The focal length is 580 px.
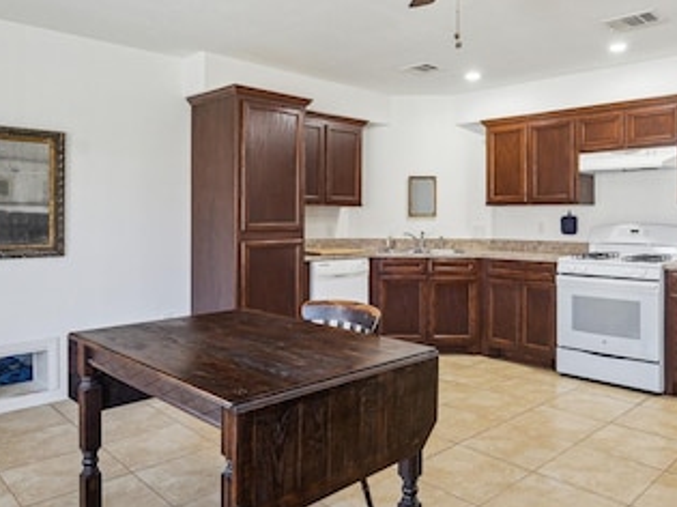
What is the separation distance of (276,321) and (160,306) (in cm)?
223

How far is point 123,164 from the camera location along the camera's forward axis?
438 cm

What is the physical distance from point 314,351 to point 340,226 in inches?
146

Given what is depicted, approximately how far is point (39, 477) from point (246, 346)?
1.57 meters

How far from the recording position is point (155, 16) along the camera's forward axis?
3.64 metres

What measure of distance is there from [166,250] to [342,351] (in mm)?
2921

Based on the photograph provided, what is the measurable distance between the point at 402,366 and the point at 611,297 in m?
2.86

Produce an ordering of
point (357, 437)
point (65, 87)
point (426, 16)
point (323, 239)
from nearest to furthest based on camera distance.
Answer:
1. point (357, 437)
2. point (426, 16)
3. point (65, 87)
4. point (323, 239)

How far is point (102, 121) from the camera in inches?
168

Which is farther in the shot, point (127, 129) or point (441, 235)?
point (441, 235)

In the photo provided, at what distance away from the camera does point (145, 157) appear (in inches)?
177

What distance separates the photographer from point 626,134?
435 centimetres

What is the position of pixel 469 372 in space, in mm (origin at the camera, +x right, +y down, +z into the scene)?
(1068, 943, 4663)

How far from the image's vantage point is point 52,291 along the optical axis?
13.6 ft

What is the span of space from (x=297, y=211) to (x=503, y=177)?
1946 millimetres

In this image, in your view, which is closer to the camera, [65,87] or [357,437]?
[357,437]

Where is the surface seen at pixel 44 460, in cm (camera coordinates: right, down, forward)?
(-150, 106, 324)

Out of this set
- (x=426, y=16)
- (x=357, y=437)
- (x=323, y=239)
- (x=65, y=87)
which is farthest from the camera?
(x=323, y=239)

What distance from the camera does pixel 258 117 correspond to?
434 centimetres

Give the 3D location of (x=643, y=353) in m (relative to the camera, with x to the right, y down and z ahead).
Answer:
(2.16, 0.70, 3.99)

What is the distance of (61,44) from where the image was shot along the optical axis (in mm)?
4047

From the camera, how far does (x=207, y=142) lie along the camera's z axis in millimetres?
4538
